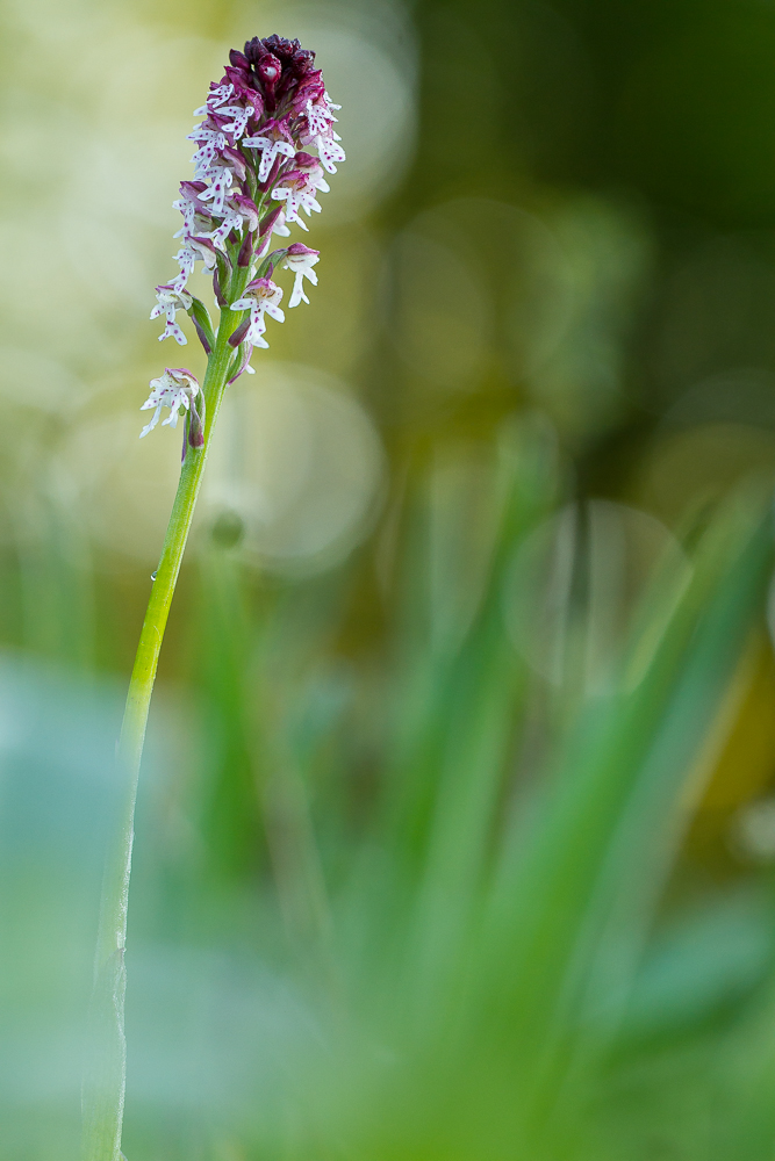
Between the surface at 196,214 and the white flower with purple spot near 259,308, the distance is 1.4 cm.
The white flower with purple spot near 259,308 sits 15.2 cm from the camera.
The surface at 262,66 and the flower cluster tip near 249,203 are 1.7 cm apart.
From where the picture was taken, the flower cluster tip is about 14.9 cm away.
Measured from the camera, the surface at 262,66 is 14.8 cm away.
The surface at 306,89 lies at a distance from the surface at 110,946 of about 10.5 cm.
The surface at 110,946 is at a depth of 13.6 cm.
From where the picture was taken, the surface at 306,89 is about 15.0 cm away.
